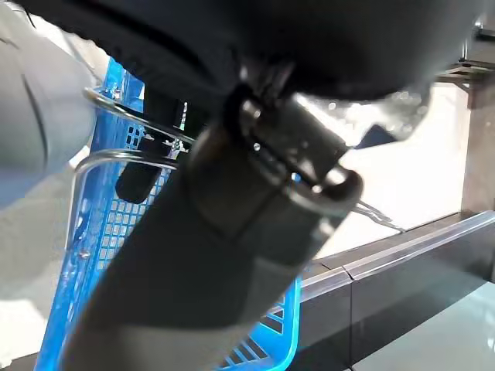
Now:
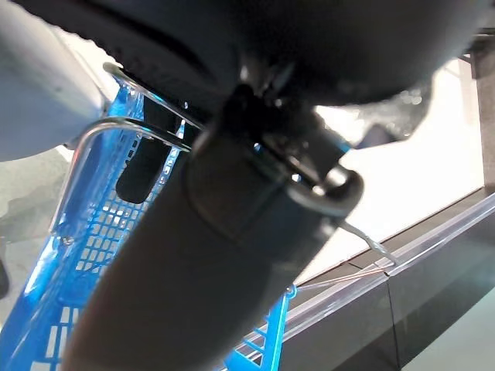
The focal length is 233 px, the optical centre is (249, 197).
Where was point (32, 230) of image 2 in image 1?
out of view
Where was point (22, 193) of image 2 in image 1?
out of view
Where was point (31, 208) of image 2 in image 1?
out of view
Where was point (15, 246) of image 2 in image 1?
out of view
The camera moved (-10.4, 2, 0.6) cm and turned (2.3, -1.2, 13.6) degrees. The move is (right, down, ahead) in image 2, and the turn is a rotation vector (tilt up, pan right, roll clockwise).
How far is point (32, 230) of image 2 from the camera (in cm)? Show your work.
Match in image 1: out of view, so can't triangulate
Estimated depth ≈ 46.7 cm
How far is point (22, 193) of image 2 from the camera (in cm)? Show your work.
Match in image 1: out of view, so can't triangulate
Estimated depth ≈ 45.5 cm
